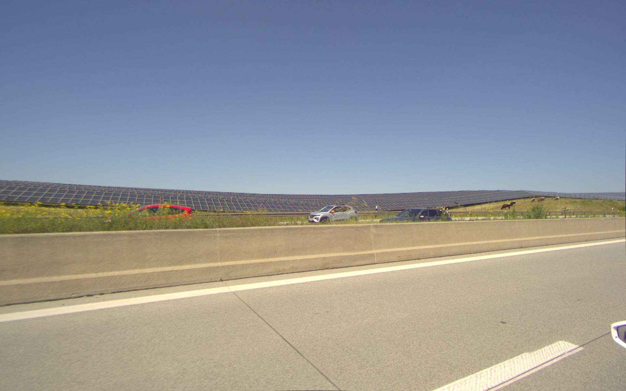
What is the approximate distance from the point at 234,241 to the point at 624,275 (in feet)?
26.0

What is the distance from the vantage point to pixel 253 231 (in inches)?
246

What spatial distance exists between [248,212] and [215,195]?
56118 mm

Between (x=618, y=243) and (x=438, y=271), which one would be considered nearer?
(x=438, y=271)

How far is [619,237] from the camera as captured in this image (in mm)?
13702

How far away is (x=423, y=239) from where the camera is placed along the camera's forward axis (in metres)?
8.59

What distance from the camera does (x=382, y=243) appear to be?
25.7 feet

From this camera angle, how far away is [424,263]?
7307 mm

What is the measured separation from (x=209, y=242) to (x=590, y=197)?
102 metres

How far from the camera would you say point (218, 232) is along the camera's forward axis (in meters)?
5.89

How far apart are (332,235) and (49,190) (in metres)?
51.3

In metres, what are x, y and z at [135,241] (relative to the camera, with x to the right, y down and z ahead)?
(-2.91, 0.68, 5.18)

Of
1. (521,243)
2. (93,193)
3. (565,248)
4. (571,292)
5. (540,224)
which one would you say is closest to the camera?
(571,292)

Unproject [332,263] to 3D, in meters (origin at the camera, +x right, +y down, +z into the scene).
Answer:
(0.38, 1.36, 6.99)

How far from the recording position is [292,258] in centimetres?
649

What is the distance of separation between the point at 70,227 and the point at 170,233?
1.52 metres

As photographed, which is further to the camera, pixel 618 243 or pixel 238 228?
pixel 618 243

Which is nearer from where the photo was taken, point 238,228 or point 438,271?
point 238,228

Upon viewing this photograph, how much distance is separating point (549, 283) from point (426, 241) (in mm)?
3084

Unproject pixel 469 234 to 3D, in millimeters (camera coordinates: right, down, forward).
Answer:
(4618, 1061, 9612)

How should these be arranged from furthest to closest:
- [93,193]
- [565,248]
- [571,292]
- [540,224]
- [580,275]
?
[93,193] > [540,224] > [565,248] > [580,275] > [571,292]

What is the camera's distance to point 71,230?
4.79 meters

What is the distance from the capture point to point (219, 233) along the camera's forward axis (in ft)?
19.5
